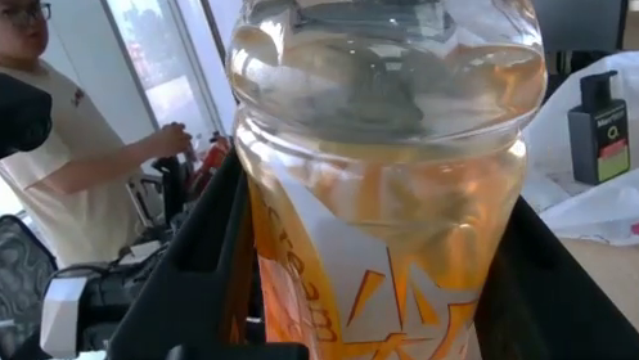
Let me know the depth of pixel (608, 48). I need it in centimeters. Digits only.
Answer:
73.1
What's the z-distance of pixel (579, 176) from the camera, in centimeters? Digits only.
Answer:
54.2
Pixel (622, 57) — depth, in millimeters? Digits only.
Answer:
553
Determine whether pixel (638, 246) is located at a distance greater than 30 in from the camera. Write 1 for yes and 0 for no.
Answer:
0
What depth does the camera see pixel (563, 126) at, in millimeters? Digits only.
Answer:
582
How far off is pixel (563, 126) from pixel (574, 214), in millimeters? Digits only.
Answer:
201
